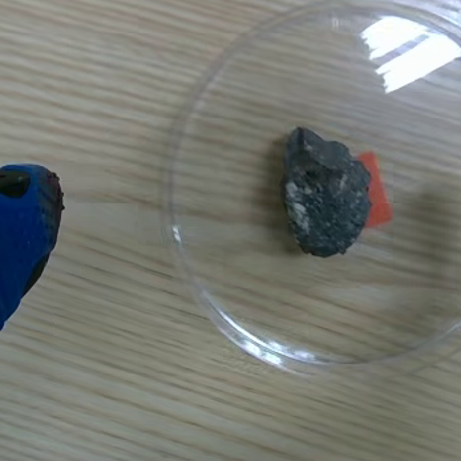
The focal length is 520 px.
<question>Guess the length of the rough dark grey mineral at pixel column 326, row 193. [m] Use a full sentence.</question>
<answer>Taking its longest dimension, the rough dark grey mineral at pixel column 326, row 193 measures about 0.028 meters.</answer>
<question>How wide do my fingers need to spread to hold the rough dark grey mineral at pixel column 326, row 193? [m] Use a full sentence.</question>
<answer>To grasp the rough dark grey mineral at pixel column 326, row 193, the gripper must open about 0.019 meters.</answer>
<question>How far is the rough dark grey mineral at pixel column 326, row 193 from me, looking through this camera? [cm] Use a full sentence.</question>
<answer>Looking through the camera, the rough dark grey mineral at pixel column 326, row 193 is about 11.9 centimeters away.</answer>
